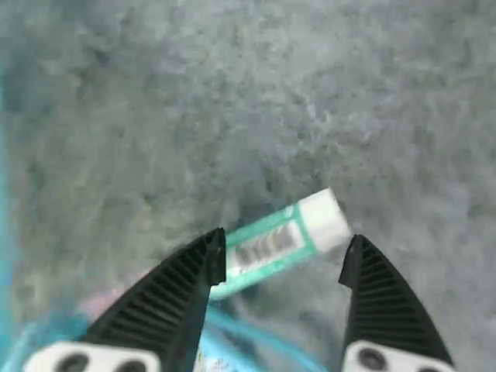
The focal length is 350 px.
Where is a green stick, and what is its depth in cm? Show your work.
Position in the image: (272, 245)
Endpoints: (260, 219), (283, 269)
Span in pixels = sqrt((283 - 260)^2 + (269 - 219)^2) = 55 px
True span ≈ 2.0 cm
Distance from the camera = focal length * true span / span in pixels = 350 * 2.0 / 55 = 12.7 cm
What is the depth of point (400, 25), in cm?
12.2
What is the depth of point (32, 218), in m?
0.159
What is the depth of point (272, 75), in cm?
13.1
